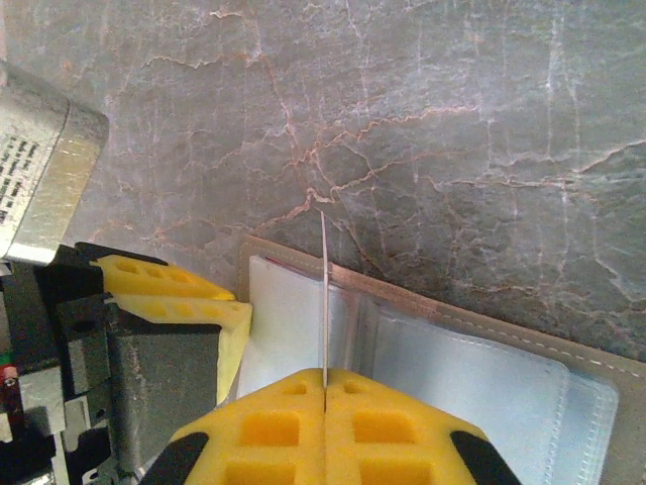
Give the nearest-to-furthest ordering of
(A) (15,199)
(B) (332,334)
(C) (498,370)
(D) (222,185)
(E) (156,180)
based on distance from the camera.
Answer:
(A) (15,199) < (C) (498,370) < (B) (332,334) < (D) (222,185) < (E) (156,180)

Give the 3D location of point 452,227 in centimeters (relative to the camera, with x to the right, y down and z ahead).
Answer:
(3.8, -0.3, 12.0)

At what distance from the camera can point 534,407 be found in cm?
11.0

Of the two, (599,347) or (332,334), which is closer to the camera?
(599,347)

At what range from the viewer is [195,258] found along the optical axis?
21.4 cm

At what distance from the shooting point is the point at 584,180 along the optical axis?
0.097 m

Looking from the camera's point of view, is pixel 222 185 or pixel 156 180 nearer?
pixel 222 185

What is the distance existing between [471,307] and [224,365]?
0.091m

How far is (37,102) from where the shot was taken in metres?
0.088

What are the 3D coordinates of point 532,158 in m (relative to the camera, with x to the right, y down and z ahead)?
(0.054, -0.021, 0.104)

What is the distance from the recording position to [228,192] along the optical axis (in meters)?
0.189

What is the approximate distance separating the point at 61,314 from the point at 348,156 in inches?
4.14

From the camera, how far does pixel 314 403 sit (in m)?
0.073

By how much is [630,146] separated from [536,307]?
0.045 metres

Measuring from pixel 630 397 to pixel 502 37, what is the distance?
9.7 cm

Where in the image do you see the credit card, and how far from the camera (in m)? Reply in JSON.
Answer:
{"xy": [325, 294], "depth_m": 0.147}

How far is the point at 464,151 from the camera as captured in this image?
4.53 inches

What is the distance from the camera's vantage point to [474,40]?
110 mm
